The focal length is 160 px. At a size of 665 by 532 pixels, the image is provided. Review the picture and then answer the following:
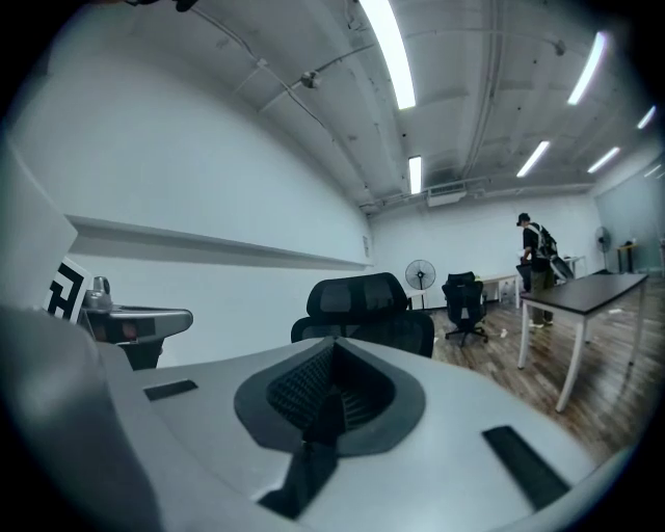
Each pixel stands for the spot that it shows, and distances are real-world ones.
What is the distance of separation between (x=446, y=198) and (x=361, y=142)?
94.99 inches

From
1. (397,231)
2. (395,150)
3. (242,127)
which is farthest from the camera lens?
(397,231)

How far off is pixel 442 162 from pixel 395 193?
4.257ft

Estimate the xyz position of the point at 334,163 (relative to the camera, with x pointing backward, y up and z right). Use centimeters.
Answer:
(-233.6, 162.1, 0.2)

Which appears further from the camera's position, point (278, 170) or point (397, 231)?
point (397, 231)

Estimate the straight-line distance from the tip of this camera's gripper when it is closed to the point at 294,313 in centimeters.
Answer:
158.8

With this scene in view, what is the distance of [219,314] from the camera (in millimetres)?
914

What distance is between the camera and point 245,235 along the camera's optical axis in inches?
42.79

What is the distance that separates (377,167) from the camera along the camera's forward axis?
8.817 feet

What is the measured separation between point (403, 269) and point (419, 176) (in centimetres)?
223.1

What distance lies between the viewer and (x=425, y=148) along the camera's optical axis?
221.4 centimetres

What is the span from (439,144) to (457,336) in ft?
10.540

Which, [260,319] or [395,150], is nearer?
[260,319]

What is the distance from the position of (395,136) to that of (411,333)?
2.686 m

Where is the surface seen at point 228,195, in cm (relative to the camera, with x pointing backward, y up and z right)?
(-98.4, 49.1, -78.6)

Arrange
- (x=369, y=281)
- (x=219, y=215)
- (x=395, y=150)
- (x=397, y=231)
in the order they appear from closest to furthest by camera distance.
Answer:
(x=369, y=281)
(x=219, y=215)
(x=395, y=150)
(x=397, y=231)

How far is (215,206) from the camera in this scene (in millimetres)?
897

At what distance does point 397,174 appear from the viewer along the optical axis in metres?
2.739

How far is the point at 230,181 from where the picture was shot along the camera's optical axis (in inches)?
39.43

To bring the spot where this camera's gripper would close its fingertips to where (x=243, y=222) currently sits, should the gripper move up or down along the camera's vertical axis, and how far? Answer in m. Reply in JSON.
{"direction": "up", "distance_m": 0.352}

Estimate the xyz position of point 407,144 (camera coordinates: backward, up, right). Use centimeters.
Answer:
(-218.5, 202.0, 127.4)

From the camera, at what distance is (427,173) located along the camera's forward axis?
2866 millimetres

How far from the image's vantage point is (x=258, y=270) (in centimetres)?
127.3

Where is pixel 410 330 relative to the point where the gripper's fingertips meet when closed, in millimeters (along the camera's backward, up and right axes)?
(-366, -180, 267)

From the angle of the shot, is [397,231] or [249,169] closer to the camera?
[249,169]

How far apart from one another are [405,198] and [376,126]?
210.5 centimetres

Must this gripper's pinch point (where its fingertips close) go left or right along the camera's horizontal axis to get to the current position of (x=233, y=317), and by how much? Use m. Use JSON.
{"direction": "left", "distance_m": 0.731}
